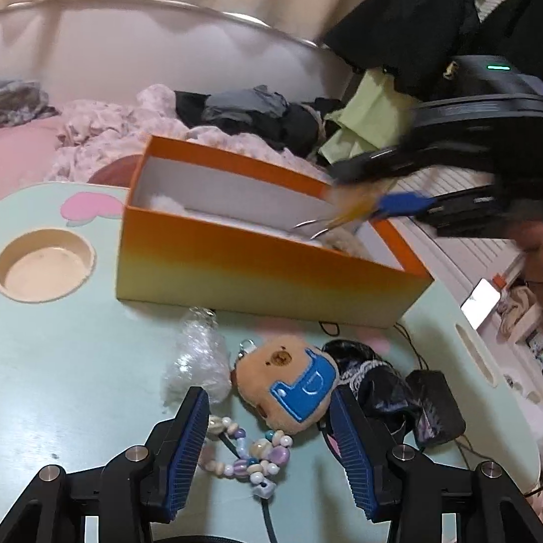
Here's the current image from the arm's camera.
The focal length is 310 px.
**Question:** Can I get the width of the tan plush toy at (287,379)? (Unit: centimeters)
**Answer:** Around 5 cm.

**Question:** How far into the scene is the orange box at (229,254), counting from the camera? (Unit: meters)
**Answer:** Around 0.17 m.

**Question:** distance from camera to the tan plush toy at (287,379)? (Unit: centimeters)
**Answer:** Around 15 cm.

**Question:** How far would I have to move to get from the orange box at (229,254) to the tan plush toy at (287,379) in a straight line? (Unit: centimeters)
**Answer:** Around 7 cm.

